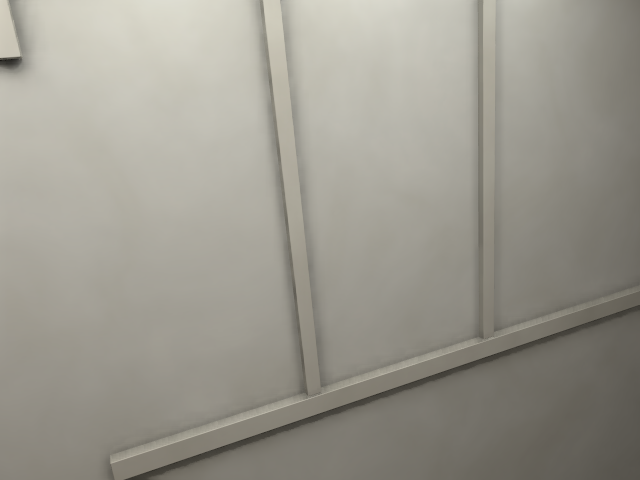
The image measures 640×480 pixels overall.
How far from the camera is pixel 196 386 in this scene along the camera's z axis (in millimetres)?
1158

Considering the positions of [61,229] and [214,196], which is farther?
[214,196]

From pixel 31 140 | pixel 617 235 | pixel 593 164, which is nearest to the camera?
pixel 31 140

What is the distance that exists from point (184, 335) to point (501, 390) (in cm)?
93.7

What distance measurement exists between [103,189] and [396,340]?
2.536ft

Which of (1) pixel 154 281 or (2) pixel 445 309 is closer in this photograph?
(1) pixel 154 281

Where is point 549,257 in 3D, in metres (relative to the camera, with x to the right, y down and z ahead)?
(0.637, 0.049, 1.482)

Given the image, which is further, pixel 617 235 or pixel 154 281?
pixel 617 235

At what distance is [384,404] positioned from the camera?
137.8 centimetres

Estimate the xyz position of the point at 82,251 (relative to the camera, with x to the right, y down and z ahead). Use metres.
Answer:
(-0.445, 0.022, 1.000)

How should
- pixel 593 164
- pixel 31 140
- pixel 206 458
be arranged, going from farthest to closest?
pixel 593 164, pixel 206 458, pixel 31 140

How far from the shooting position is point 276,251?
1.16 metres

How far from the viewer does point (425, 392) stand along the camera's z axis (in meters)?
1.42

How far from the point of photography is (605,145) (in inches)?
57.59

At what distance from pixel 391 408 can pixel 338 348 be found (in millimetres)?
254

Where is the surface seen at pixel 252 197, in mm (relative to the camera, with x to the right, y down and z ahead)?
(-140, -88, 1105)

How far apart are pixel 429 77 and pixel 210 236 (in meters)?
0.60

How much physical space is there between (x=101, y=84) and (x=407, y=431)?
1.12 m

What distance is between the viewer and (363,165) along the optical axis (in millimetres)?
1187

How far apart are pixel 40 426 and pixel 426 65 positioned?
1.10m

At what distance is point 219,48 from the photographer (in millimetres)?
1008

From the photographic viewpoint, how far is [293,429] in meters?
1.28

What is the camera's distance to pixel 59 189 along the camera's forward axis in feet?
3.15
